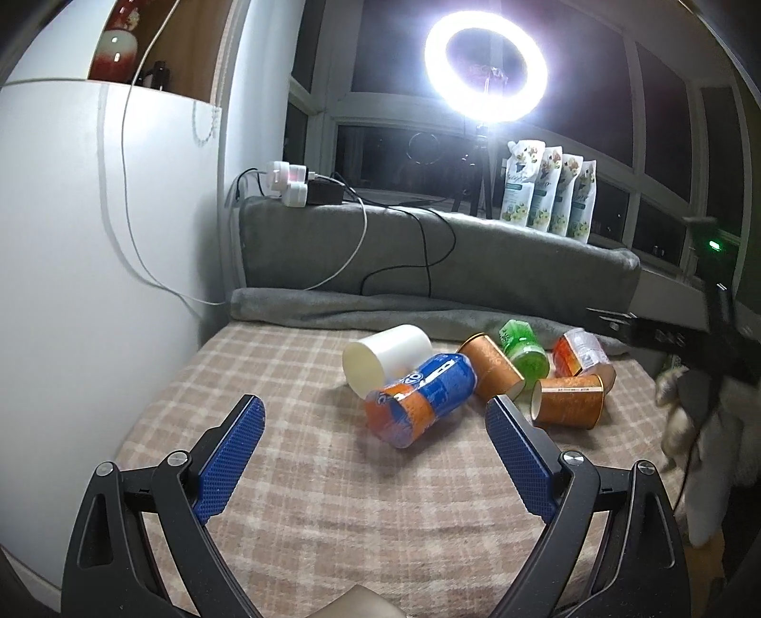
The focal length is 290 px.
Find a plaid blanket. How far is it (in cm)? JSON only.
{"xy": [328, 509], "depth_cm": 19.9}
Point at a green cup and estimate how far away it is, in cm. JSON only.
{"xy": [521, 346], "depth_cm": 35.5}
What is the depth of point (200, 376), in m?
0.327
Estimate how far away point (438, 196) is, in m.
1.165
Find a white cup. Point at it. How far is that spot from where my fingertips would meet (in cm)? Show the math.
Where the fingertips would meet: at (374, 392), depth: about 13.1 cm
White cup: at (379, 359), depth: about 29.8 cm
Forward = object depth - fingertip depth = 29.8 - 13.1 = 16.7 cm
Right of the fingertips: about 0.4 cm
Down from the fingertips: about 0.9 cm
Straight-line distance = sqrt(forward^2 + right^2 + down^2) = sqrt(16.7^2 + 0.4^2 + 0.9^2) = 16.7 cm
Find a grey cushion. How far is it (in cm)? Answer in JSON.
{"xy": [503, 266], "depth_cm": 46.7}
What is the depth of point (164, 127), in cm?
25.9
